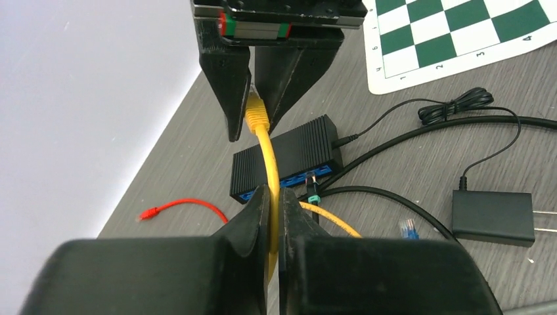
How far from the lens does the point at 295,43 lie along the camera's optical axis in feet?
0.435

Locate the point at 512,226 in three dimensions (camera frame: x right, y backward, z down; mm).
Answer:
(167, -200, 48)

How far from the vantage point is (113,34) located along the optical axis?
0.493 metres

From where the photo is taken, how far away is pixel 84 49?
471mm

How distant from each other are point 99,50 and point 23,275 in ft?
1.364

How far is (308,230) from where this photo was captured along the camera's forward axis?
0.288ft

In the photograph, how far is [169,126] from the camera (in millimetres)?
573

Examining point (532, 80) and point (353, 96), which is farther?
point (353, 96)

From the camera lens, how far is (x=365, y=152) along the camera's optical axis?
1.028 ft

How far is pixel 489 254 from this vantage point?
0.218 metres

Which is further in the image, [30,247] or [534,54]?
[30,247]

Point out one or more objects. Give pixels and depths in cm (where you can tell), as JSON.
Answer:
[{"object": "loose blue plug", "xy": [409, 228], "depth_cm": 24.8}, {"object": "black switch", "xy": [289, 155], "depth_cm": 32.9}, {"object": "yellow cable", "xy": [268, 157]}, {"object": "black power adapter", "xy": [489, 217], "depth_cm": 20.9}]

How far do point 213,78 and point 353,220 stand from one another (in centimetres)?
21.2

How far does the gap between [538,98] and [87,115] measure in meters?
0.619

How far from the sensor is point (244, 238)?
0.080 metres

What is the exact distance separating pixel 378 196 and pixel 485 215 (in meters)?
0.092

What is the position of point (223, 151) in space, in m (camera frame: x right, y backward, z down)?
(-0.086, -0.446, -0.010)

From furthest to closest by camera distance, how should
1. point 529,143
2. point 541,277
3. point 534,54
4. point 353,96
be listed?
1. point 353,96
2. point 534,54
3. point 529,143
4. point 541,277
